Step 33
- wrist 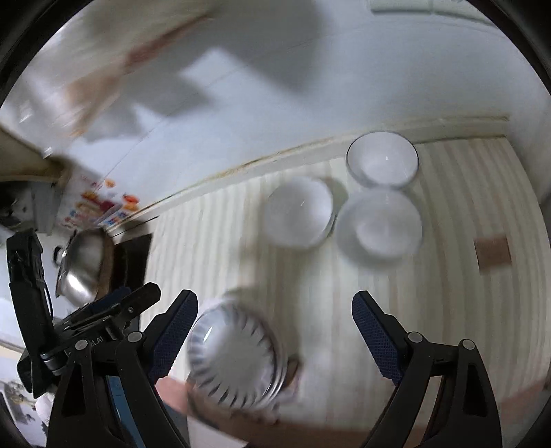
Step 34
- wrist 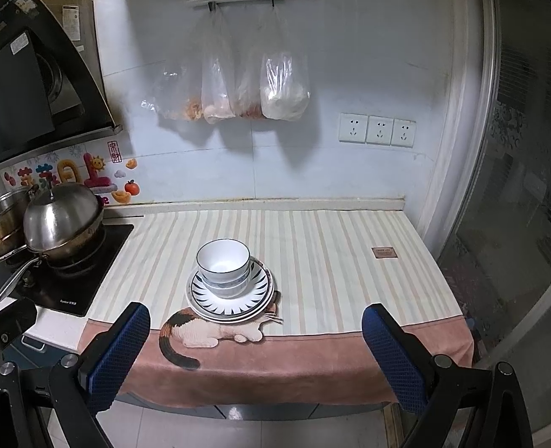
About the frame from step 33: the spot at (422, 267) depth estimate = 25.4 cm
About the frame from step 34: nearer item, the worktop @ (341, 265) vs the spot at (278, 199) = the worktop @ (341, 265)
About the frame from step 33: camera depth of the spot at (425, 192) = 28.2 cm
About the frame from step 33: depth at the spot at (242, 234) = 42.5 cm
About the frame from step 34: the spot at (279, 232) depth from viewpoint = 78.6 cm
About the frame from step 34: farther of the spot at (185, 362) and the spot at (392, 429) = the spot at (392, 429)
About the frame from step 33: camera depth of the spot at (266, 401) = 26.2 cm
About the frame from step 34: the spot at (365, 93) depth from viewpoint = 65.1 cm
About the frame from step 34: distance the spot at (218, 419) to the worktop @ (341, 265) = 90.9 cm
